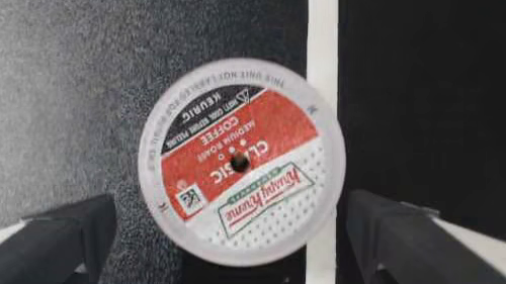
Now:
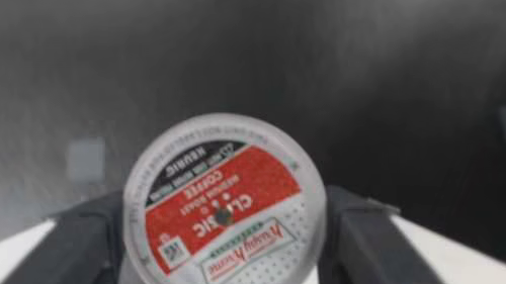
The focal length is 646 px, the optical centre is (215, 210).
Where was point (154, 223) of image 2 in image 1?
moved
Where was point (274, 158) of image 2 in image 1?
moved
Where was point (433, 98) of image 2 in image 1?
out of view
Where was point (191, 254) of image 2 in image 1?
moved
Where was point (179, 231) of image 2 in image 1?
moved
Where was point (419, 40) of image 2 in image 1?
out of view
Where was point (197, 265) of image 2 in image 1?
moved
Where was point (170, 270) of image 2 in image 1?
moved
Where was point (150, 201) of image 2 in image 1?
moved
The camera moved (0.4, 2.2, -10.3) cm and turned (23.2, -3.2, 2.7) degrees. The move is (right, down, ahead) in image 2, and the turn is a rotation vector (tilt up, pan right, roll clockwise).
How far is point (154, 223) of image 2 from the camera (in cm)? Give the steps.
Same point in image 1: it moved, so can't triangulate
Depth by eye ≈ 12.3 cm
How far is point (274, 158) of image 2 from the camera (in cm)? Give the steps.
Same point in image 1: it moved, so can't triangulate
Depth by eye ≈ 12.1 cm
